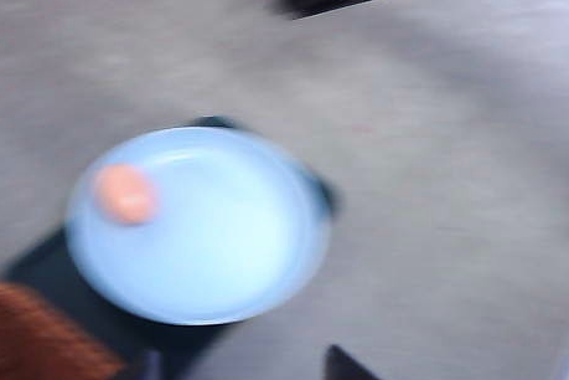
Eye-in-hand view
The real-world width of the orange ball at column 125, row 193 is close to 58 millimetres.
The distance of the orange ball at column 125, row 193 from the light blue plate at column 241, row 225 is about 105 millimetres.
